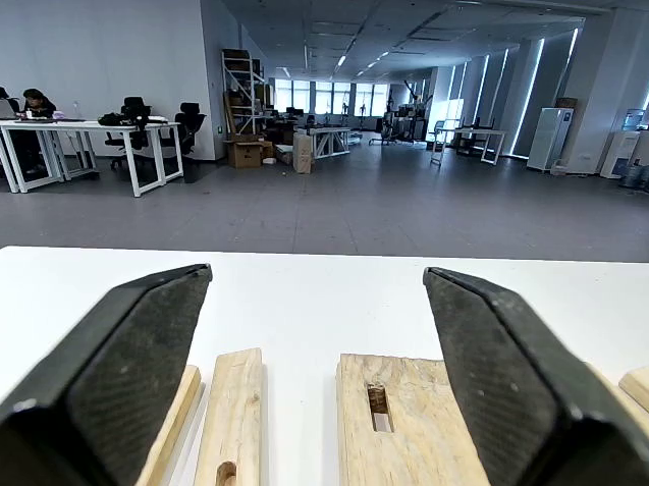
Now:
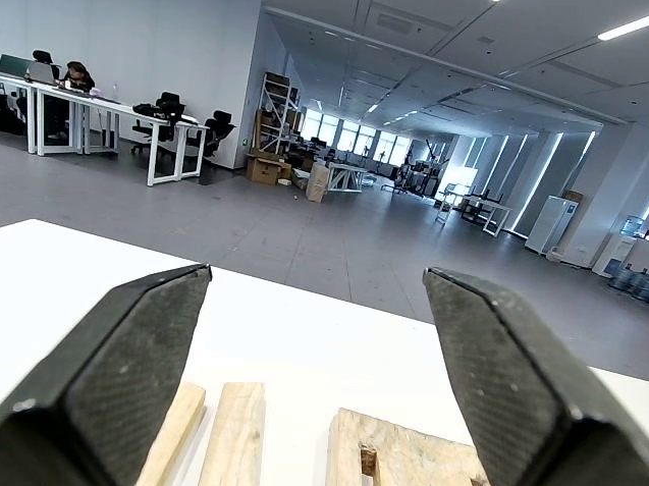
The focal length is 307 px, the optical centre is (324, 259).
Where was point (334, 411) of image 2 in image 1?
[337, 358]
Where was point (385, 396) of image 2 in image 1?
[392, 336]
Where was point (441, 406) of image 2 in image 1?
hidden
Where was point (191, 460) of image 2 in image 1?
[194, 436]
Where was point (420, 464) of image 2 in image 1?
[432, 390]
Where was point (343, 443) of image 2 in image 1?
[348, 387]
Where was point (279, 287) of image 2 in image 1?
[269, 257]
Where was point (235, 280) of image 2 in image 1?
[222, 259]
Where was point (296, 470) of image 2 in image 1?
[306, 423]
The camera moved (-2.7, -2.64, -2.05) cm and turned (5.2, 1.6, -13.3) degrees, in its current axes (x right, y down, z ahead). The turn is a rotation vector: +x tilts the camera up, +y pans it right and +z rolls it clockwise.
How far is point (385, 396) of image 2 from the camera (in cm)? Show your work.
In image 1: (392, 336)
Lens distortion: small
Corrected for the turn = (392, 336) rotated by (-5.2, -1.6, 13.3) degrees = (362, 379)
Disparity in x = 362 − 385 = -23 px
Pixels from centre = 362 − 324 = 38 px
Depth = (focal length × move right − pixels from centre × move ahead) / disparity = (307 × (-2.7) − 38 × (-2.05)) / (-23) = (-828.9 − (-77.9)) / (-23) = -751 / (-23) = 32.7 cm
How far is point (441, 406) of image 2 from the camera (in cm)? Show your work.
In image 1: hidden, so can't triangulate
Estimated depth ≈ 33.3 cm
